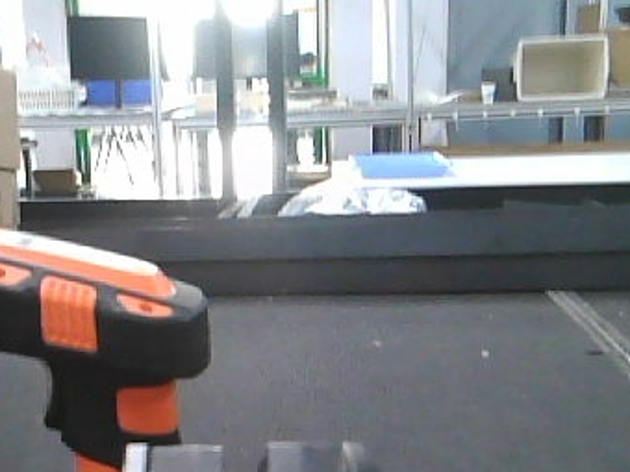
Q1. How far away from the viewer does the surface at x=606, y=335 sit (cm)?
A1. approx. 81.8 cm

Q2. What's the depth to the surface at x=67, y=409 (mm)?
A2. approx. 356 mm

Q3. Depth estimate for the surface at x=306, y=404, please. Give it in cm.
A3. approx. 67.9 cm

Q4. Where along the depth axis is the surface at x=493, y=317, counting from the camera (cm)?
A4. approx. 88.5 cm

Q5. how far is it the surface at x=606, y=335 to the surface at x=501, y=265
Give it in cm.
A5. approx. 18.0 cm

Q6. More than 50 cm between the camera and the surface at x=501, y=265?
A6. yes

